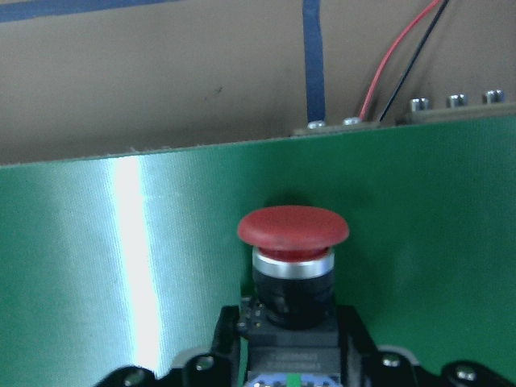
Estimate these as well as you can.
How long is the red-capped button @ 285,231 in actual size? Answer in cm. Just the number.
4.0
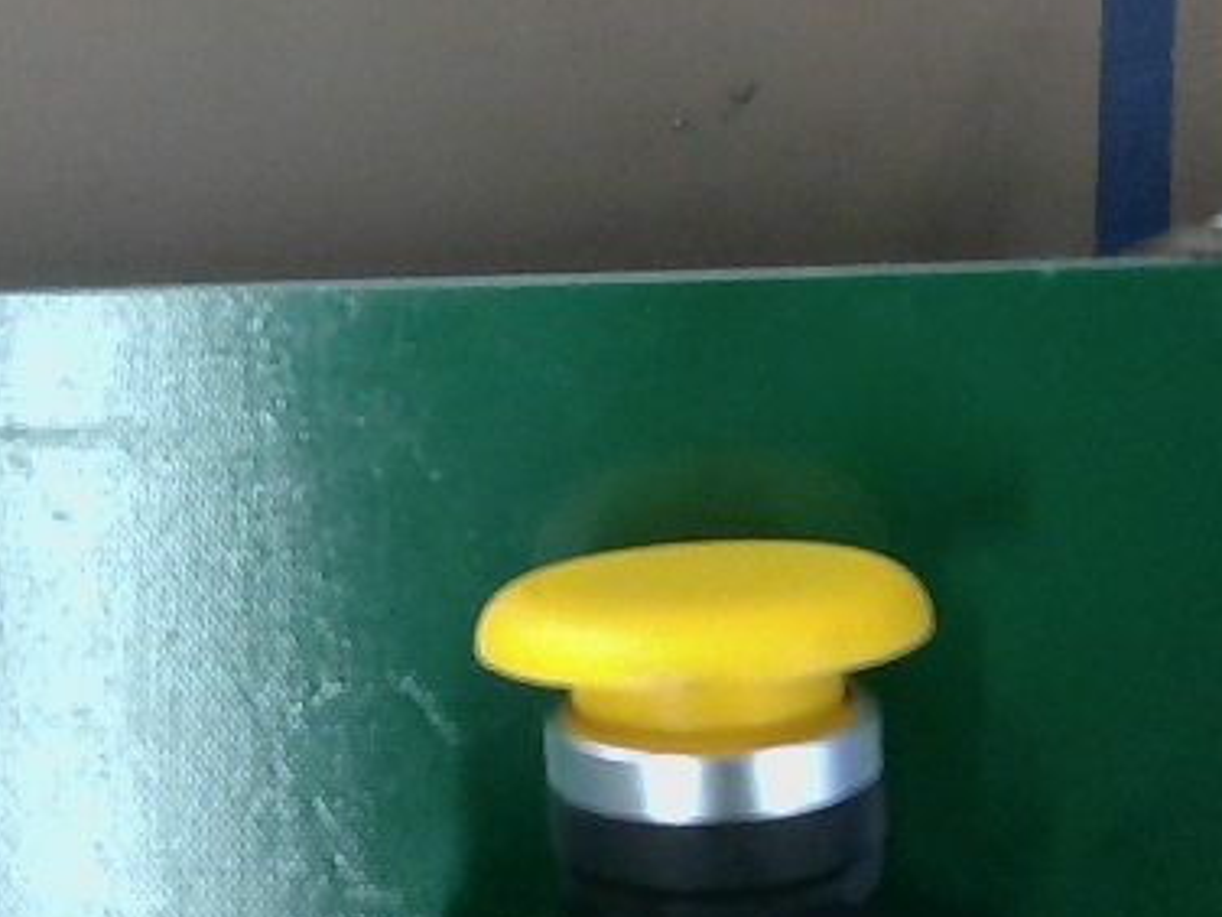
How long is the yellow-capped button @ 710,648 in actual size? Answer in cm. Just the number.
4.0
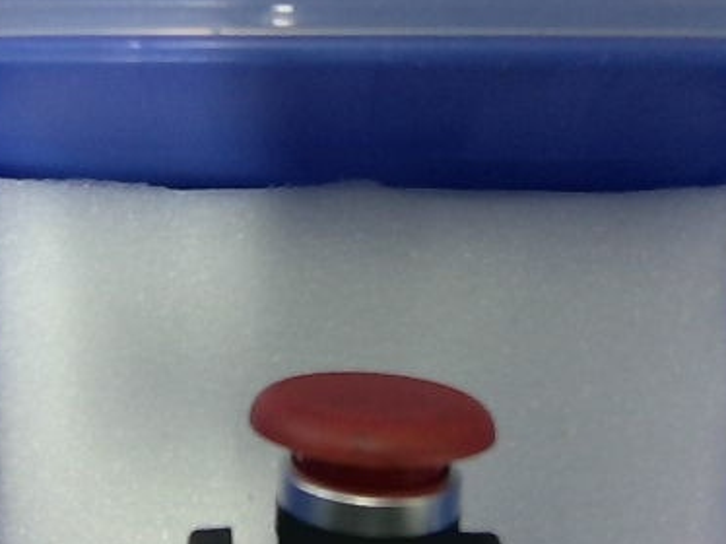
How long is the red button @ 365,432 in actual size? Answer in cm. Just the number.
3.5
